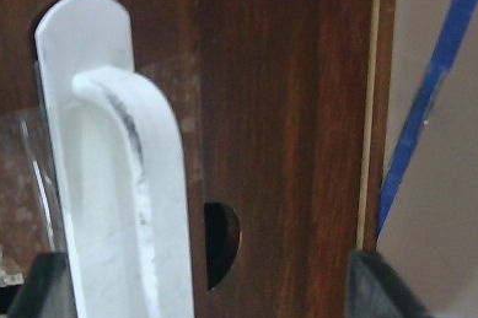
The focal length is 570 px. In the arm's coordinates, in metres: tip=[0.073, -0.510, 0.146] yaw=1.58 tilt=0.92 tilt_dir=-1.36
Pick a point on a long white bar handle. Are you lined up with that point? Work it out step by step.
Long white bar handle: pixel (121, 269)
Going straight down, the gripper lands at: (205, 266)
Gap right in the image ≈ -0.030 m
Gap up in the image ≈ -0.014 m
Image right, in the arm's axes = (cos(yaw), sin(yaw)) = (cos(1.58), sin(1.58)) = (-0.009, 1.000)
Image up, in the arm's axes = (-sin(yaw), cos(yaw)) = (-1.000, -0.009)
Move = gap right × image right + gap up × image up = -0.030 × (-0.009, 1.000) + (-0.014) × (-1.000, -0.009) = (0.014, -0.030) m
Goal = tip + move = (0.073, -0.510) + (0.014, -0.030) = (0.087, -0.540) m
Distance to move = √(0.014² + (-0.030)²) = 0.033 m
Lined up (within 0.02 m)? 0.033 ≥ 0.02, so no
